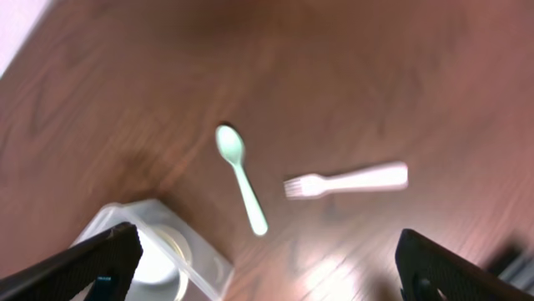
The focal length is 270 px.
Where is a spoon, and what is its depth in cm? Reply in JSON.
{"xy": [230, 145], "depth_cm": 38.0}
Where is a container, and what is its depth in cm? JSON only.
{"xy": [184, 272], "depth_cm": 30.6}
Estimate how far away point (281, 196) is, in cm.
37.8
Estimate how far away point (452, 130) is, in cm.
33.7
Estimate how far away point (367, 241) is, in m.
0.361
